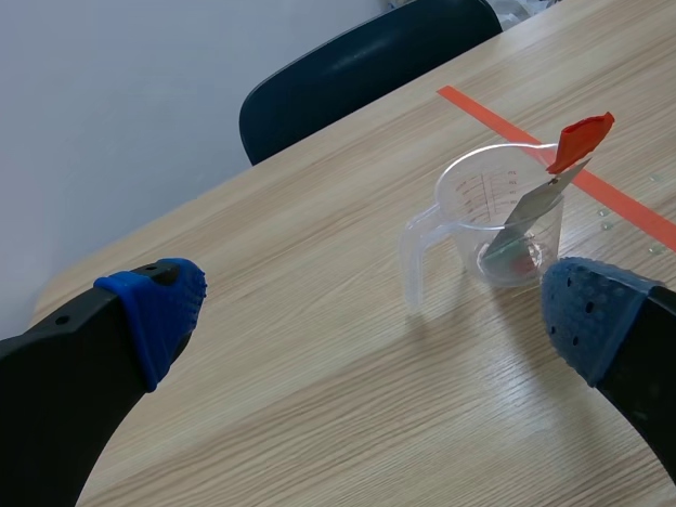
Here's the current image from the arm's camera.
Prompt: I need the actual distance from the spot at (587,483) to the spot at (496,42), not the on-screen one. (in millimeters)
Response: Around 596 millimeters.

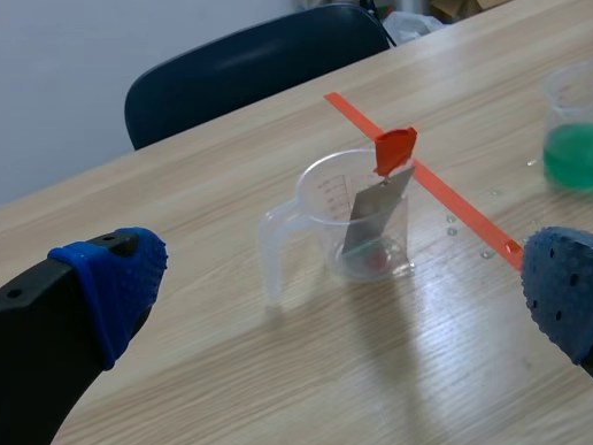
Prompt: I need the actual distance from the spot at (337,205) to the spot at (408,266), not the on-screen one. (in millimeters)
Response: Around 84 millimeters.

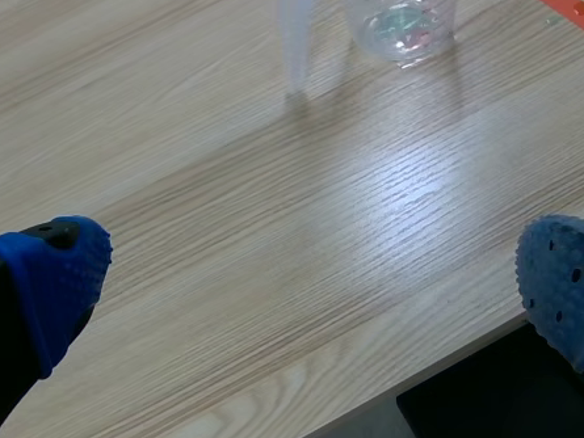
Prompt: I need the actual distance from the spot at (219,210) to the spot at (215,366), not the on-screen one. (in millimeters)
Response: Around 104 millimeters.

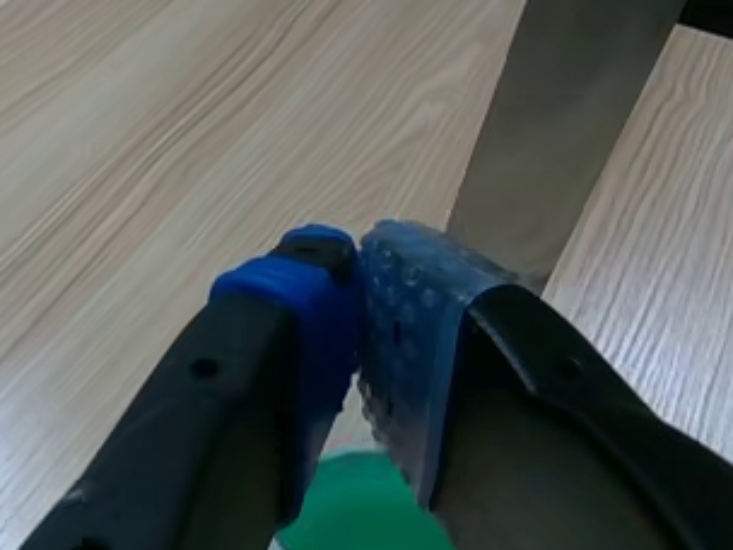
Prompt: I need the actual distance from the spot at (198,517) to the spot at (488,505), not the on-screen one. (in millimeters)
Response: Around 36 millimeters.

